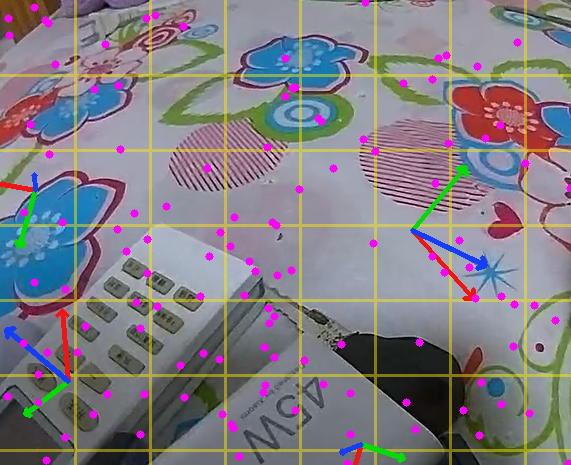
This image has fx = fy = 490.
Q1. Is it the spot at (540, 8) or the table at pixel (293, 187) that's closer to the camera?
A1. the table at pixel (293, 187)

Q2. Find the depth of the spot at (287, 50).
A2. 29.4 centimetres

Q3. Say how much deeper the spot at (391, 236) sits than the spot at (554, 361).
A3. 4.3 centimetres

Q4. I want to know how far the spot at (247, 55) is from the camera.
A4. 29.7 centimetres

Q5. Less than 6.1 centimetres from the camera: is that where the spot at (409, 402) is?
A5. no

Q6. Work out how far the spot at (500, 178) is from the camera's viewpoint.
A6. 18.9 centimetres

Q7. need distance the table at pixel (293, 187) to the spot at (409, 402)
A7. 10.2 centimetres

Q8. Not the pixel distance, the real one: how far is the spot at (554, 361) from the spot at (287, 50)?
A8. 23.9 centimetres

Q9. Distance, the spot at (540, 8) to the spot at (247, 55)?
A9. 25.5 centimetres

